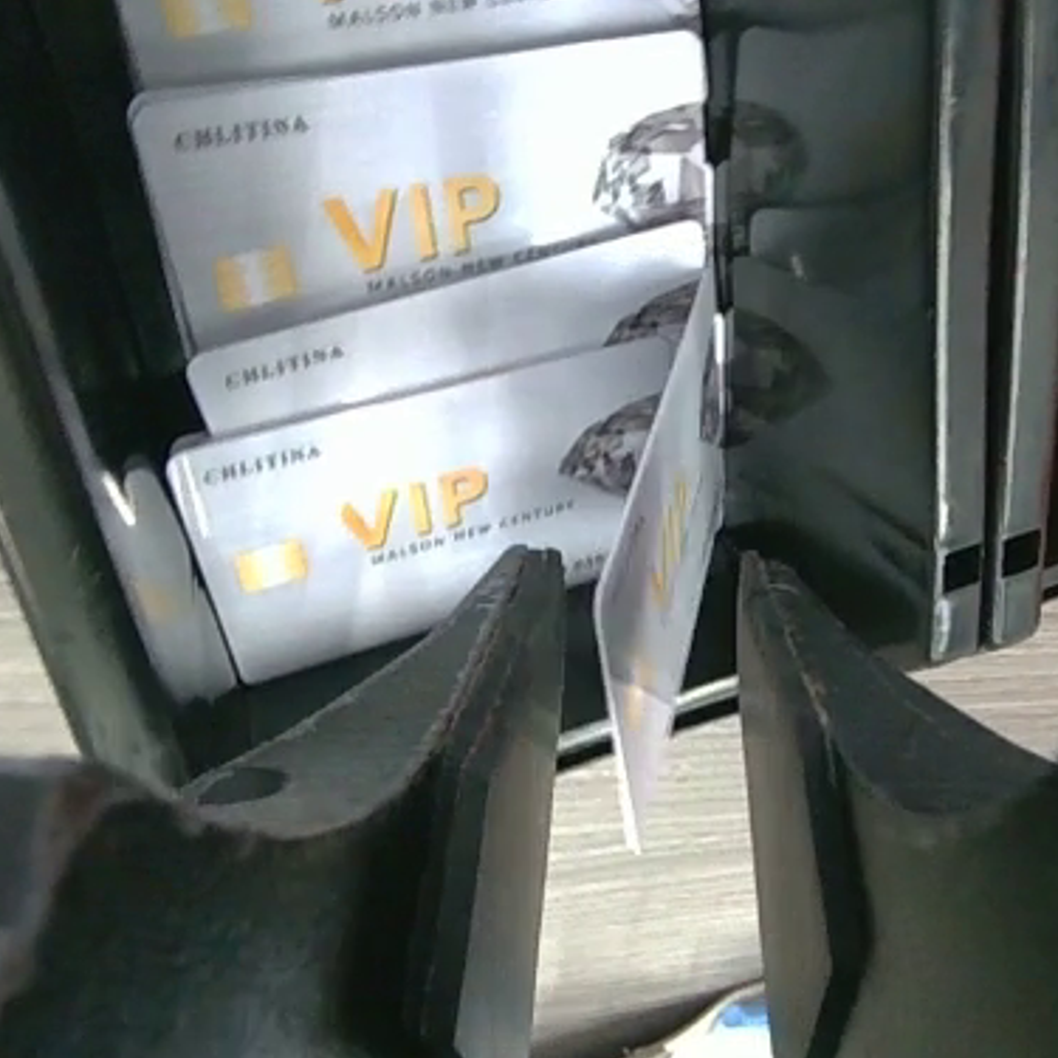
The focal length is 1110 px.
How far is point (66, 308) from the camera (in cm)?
12.3
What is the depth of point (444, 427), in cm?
19.0
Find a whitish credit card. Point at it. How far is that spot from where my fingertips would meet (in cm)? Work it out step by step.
Where the fingertips would meet: pixel (646, 579), depth ≈ 14.9 cm
Whitish credit card: pixel (314, 198), depth ≈ 16.6 cm
Ahead = object depth - fingertip depth = 16.6 - 14.9 = 1.7 cm
Right of the fingertips ≈ -5.0 cm
Down from the fingertips ≈ -5.5 cm
Distance = √(ahead² + right² + down²) = √(1.7² + (-5.0)² + (-5.5)²) = 7.6 cm
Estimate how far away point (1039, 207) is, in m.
0.14
